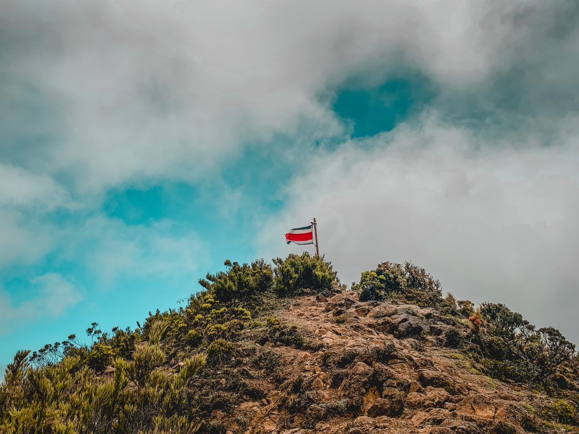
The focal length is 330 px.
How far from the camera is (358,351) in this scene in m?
9.58

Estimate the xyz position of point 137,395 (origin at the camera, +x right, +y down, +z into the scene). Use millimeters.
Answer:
(-3518, 4189, 7621)

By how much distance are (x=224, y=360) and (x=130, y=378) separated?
3.61 m

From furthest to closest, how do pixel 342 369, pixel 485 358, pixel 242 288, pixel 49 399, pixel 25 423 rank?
pixel 242 288, pixel 485 358, pixel 342 369, pixel 49 399, pixel 25 423

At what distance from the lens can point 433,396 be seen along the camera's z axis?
7.48m

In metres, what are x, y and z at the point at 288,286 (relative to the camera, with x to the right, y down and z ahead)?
(-0.04, 4.36, 19.70)

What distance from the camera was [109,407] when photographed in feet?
24.1

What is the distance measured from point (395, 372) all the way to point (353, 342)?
2757mm

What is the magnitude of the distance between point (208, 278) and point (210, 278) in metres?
0.14

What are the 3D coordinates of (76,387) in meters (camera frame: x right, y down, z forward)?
(-5.85, 4.75, 9.07)

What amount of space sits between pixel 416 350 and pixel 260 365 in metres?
5.63

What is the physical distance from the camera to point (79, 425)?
639 centimetres

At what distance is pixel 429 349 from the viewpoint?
11917 mm

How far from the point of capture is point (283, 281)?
2005 cm

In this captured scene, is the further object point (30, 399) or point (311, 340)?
point (311, 340)

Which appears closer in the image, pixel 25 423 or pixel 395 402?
pixel 25 423

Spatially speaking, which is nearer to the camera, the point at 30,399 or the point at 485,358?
the point at 30,399

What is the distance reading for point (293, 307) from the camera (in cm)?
1705

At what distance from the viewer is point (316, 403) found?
26.2 ft

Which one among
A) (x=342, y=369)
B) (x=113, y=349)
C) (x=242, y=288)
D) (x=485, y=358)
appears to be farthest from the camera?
(x=242, y=288)

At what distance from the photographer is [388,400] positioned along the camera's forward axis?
753 cm

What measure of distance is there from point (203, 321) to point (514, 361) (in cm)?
1199

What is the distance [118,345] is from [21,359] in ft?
18.2
